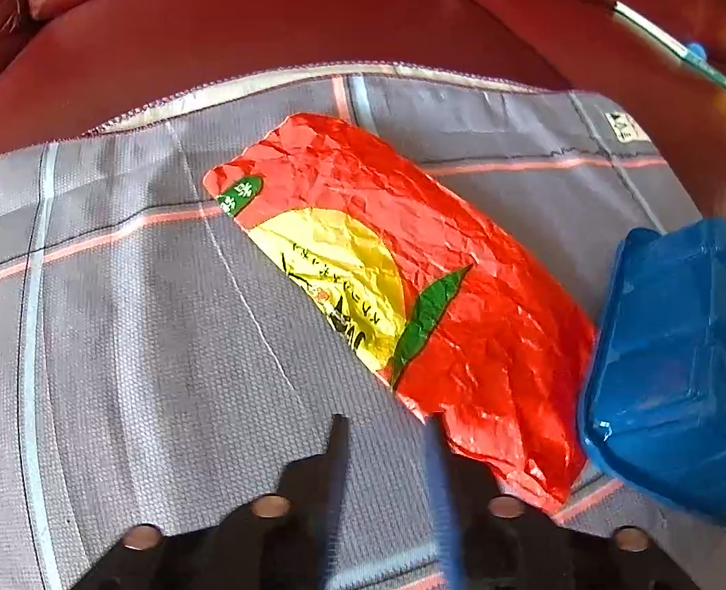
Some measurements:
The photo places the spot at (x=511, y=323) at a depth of 0.149 m.
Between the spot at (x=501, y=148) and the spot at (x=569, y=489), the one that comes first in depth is the spot at (x=569, y=489).
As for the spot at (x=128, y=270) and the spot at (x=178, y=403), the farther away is the spot at (x=128, y=270).
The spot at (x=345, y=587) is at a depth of 0.112 m.
